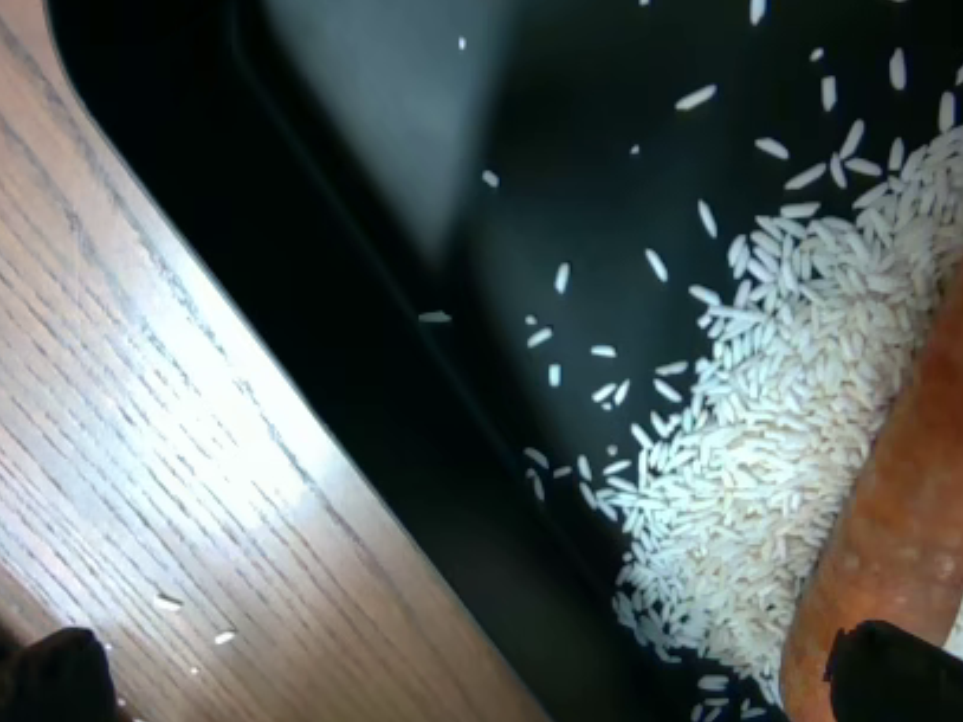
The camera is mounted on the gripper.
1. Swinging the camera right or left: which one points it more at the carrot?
right
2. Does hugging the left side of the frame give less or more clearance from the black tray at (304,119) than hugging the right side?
less
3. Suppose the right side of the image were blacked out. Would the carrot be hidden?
yes
